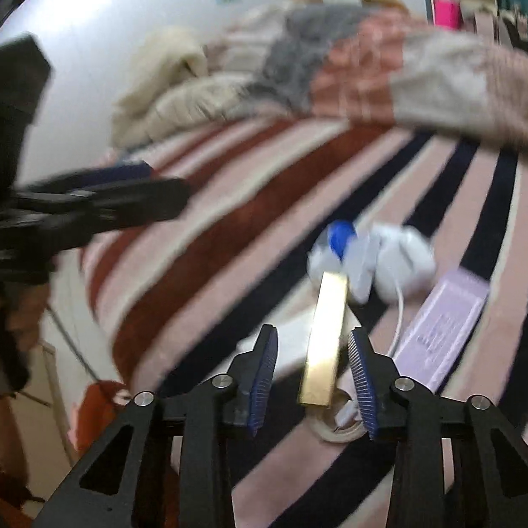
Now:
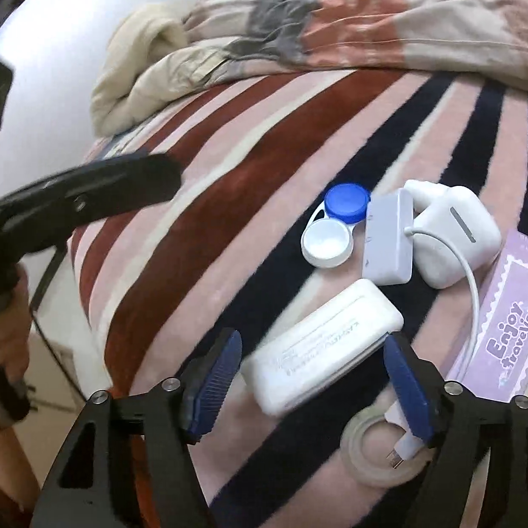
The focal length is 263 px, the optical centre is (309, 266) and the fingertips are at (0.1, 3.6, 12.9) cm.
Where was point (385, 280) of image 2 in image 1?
[348, 295]
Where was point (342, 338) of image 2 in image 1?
[314, 333]
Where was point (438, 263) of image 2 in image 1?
[388, 285]
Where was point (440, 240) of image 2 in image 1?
[390, 268]
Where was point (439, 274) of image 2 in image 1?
[388, 293]
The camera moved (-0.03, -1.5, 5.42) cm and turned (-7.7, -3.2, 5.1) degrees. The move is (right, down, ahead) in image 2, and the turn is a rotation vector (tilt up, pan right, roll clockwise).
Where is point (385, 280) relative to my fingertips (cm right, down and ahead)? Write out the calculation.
In image 1: (348, 295)
Lens distortion: small
Corrected for the turn = (348, 295) rotated by (7.7, 3.2, -5.1) degrees = (364, 255)
Parallax in y = 255 - 280 = -25 px
Pixels from centre = 255 - 266 = -11 px
Depth = (focal length × move down - pixels from centre × move ahead) / parallax = (263 × (-1.5) - (-11) × 5.42) / (-25) = (-394.5 - (-59.62)) / (-25) = -334.88 / (-25) = 13.4 cm
Right of the camera = (x - centre x) × depth / focal length = (385 - 309) × 13.4 / 263 = 3.9 cm
Down from the camera = (y - centre y) × depth / focal length = (280 - 266) × 13.4 / 263 = 0.7 cm
From the fingertips = (right, down, depth) - fingertips = (3.9, 0.7, 13.4) - (0.1, 3.6, 12.9) = (3.8, -2.9, 0.5) cm
Would the fingertips close on that exact spot? no
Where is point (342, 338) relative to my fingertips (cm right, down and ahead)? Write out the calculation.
In image 1: (314, 333)
Lens distortion: small
Corrected for the turn = (314, 333) rotated by (7.7, 3.2, -5.1) degrees = (333, 295)
Parallax in y = 295 - 338 = -43 px
Pixels from centre = 295 - 266 = 29 px
Depth = (focal length × move down - pixels from centre × move ahead) / parallax = (263 × (-1.5) - 29 × 5.42) / (-43) = (-394.5 - 157.18) / (-43) = -551.68 / (-43) = 12.8 cm
Right of the camera = (x - centre x) × depth / focal length = (342 - 309) × 12.8 / 263 = 1.6 cm
Down from the camera = (y - centre y) × depth / focal length = (338 - 266) × 12.8 / 263 = 3.5 cm
From the fingertips = (right, down, depth) - fingertips = (1.6, 3.5, 12.8) - (0.1, 3.6, 12.9) = (1.5, -0.1, -0.1) cm
Would the fingertips close on that exact spot? yes
